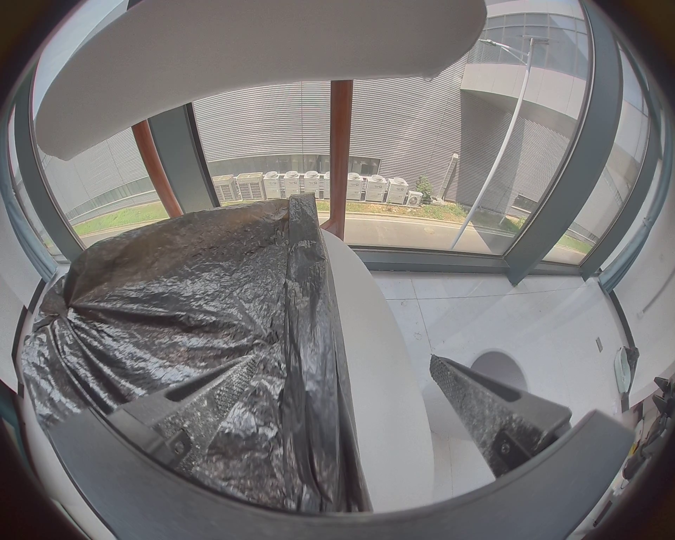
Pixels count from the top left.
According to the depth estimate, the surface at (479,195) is 56.9 cm from the camera.
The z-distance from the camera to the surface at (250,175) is 51.0 cm.
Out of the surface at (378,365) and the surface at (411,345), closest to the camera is the surface at (378,365).
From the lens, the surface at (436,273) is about 77.0 cm away.
